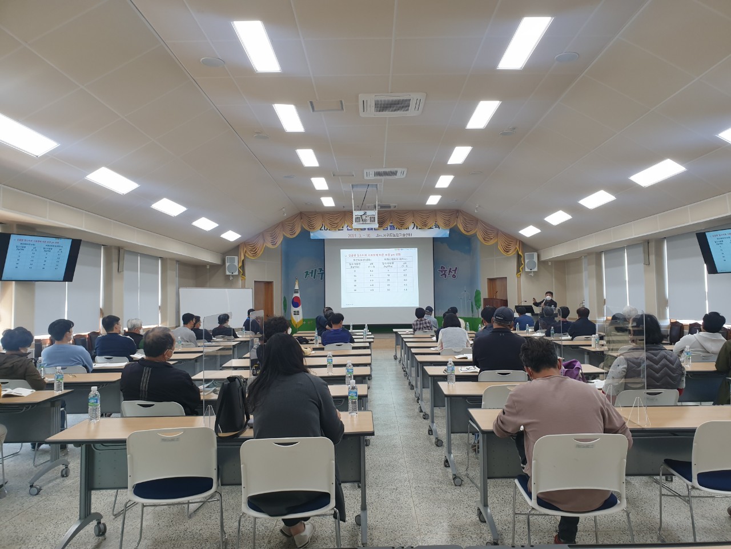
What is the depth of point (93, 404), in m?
3.402
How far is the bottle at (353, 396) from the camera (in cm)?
356.1
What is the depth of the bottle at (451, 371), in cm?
479.9
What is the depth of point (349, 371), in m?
4.805
